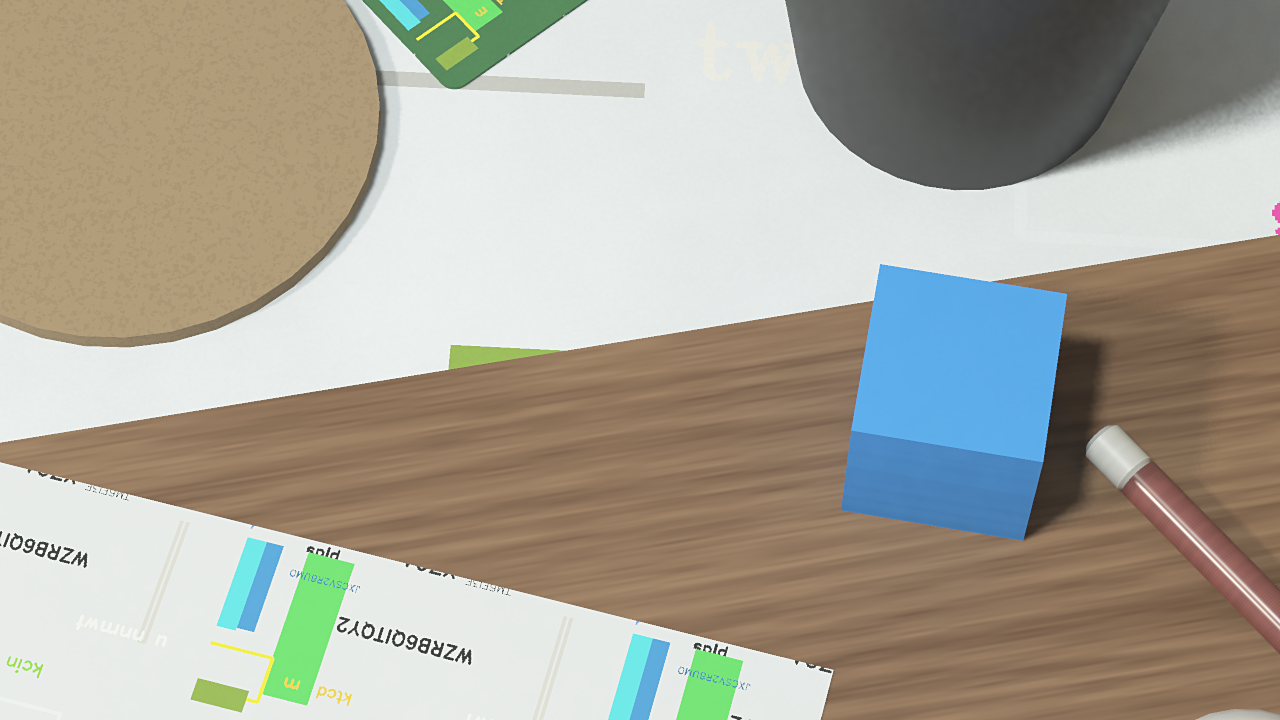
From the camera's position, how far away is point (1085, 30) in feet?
1.802

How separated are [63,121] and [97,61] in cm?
1.4

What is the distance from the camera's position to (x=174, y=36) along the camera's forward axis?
0.622 metres

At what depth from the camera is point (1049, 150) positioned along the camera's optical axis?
0.601 m

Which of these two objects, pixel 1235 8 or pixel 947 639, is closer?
pixel 947 639

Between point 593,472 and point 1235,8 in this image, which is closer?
point 593,472

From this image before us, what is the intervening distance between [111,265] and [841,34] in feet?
0.465

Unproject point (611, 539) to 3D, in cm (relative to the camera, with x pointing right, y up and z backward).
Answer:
(-0.5, -3.2, -57.8)

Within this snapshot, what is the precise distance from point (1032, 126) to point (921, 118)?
0.020 metres

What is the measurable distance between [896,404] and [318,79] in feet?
0.450

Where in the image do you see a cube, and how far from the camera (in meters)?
(953, 402), 0.553 meters

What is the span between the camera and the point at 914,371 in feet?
1.824

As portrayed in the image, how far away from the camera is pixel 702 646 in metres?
0.568

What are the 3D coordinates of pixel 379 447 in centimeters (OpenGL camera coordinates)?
(-4.7, -1.6, -58.6)

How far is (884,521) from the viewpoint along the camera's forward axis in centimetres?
57.9

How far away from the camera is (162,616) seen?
571mm

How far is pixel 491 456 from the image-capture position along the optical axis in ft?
1.919

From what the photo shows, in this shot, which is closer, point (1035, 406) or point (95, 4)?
point (1035, 406)
